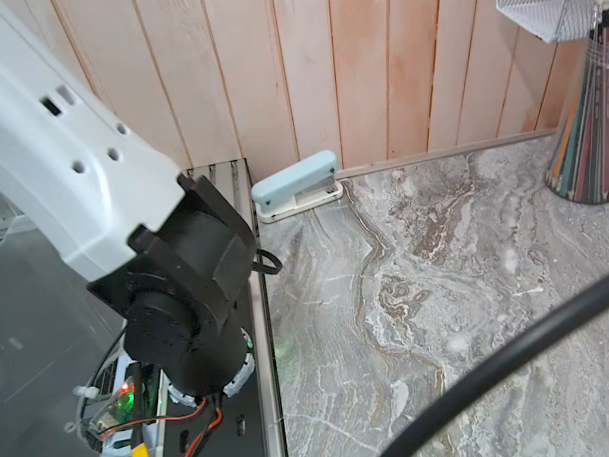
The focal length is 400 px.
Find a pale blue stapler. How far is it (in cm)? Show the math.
Pixel: (297, 186)
Edges: (254, 202), (336, 173)
Apparent size = √((336 − 254)² + (202 − 173)²) = 87 px
Real size ≈ 9.6 cm
Distance = focal length × real size / apparent size = 400 × 9.6 / 87 = 44.1 cm
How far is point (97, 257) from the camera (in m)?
0.19
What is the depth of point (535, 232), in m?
0.42
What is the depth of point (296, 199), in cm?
46.4
